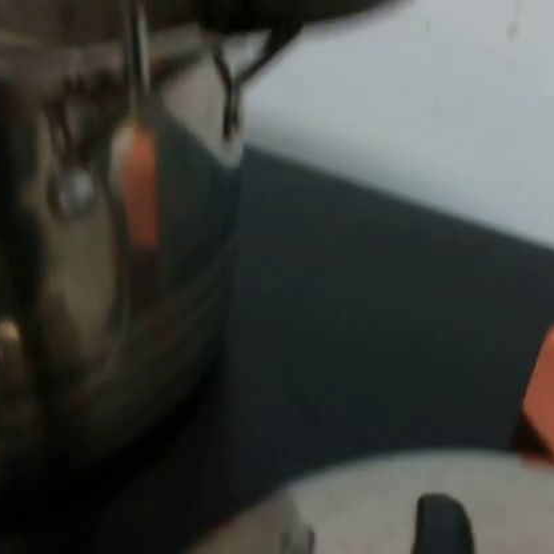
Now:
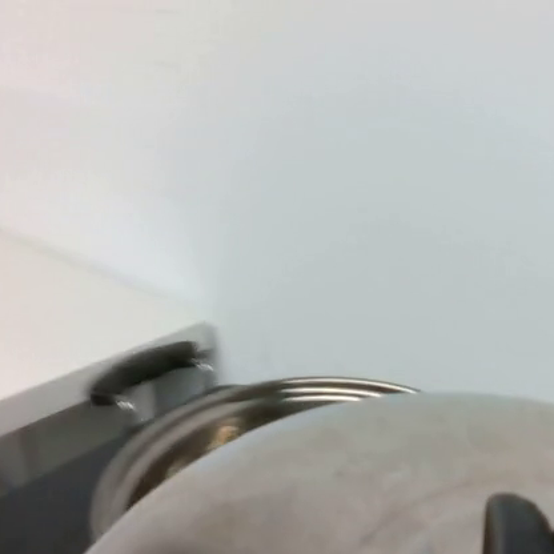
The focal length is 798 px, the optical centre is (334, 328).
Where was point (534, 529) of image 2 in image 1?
on the gripper
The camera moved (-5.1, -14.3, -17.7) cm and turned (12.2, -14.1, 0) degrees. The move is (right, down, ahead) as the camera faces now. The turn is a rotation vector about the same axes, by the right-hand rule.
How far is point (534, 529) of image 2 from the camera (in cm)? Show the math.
Match in image 1: it moves with the camera, so can't triangulate
Depth by eye ≈ 10.2 cm
